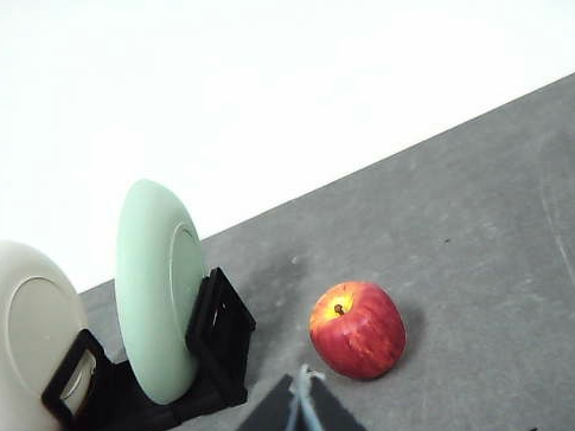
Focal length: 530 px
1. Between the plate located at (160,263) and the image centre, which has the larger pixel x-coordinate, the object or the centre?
the centre
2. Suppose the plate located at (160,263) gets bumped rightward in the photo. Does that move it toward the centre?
yes
